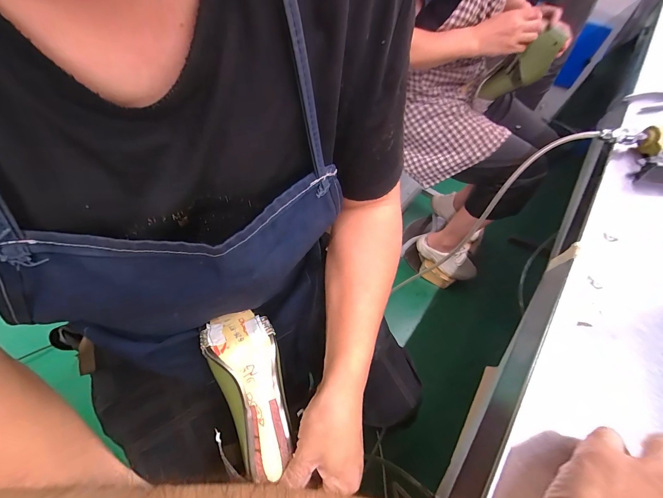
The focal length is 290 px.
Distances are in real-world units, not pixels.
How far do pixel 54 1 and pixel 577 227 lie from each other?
0.517 m

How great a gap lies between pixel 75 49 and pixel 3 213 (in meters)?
0.090

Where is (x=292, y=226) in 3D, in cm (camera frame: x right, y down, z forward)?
(-3.3, -1.9, 24.4)

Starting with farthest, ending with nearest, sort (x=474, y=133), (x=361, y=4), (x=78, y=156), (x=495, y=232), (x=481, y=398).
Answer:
(x=495, y=232) > (x=481, y=398) > (x=474, y=133) > (x=361, y=4) > (x=78, y=156)

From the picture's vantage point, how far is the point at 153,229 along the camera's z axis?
208mm

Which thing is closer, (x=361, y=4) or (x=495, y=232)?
(x=361, y=4)

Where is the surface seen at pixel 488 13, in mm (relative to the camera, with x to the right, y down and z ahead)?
(353, -531, 647)

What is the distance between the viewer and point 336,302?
1.095 feet

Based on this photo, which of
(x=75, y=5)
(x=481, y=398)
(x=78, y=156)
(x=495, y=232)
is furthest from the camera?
(x=495, y=232)

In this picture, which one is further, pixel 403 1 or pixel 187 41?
pixel 403 1

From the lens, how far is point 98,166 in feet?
0.554

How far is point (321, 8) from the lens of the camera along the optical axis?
175 millimetres

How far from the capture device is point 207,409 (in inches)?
14.77

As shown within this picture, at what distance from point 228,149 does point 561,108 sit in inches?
89.52

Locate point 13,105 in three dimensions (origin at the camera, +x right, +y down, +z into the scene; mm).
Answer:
(-149, -67, 135)

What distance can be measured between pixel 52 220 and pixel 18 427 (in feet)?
0.569

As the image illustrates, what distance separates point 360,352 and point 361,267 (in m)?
0.092

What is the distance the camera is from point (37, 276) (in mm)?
174

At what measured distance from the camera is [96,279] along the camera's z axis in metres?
0.190

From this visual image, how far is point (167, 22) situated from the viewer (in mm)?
146

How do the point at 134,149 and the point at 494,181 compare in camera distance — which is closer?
the point at 134,149

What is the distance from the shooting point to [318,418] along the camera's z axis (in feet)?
0.922

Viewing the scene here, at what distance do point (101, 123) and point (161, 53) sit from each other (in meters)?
0.051
